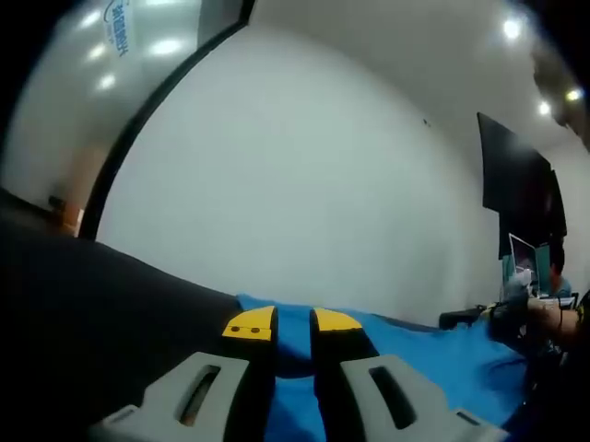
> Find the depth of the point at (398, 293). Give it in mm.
Estimated at 869 millimeters.
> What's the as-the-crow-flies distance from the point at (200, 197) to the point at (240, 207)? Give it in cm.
Estimated: 14.5 centimeters.
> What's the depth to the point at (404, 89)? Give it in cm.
Around 126.5 centimeters.
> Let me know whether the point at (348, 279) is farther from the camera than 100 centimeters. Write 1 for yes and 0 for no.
0
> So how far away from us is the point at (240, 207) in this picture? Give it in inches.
Roughly 25.5 inches from the viewpoint.
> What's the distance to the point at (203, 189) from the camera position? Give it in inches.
23.9 inches or so.
